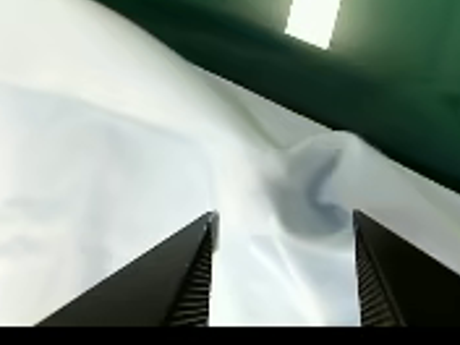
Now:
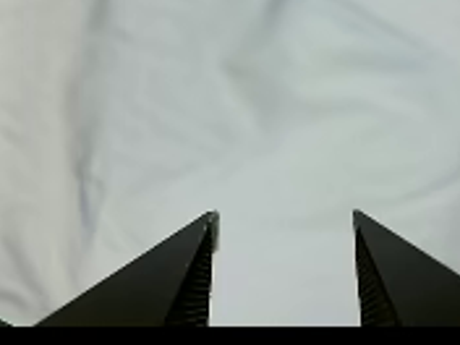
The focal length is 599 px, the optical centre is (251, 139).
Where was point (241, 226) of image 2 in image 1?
out of view
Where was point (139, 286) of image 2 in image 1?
on the gripper
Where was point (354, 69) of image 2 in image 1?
out of view
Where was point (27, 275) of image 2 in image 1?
out of view
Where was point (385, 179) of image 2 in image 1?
out of view
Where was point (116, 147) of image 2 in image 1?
out of view
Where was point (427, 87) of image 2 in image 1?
out of view
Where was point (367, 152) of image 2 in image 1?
out of view
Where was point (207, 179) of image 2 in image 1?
out of view
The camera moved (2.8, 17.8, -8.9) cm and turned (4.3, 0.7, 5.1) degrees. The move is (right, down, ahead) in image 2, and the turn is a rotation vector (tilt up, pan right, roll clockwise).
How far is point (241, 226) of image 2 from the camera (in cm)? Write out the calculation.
Match in image 1: out of view, so can't triangulate
Depth by eye: about 38.6 cm
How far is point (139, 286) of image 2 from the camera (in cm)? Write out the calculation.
Match in image 1: it moves with the camera, so can't triangulate
Depth by eye: about 11.8 cm
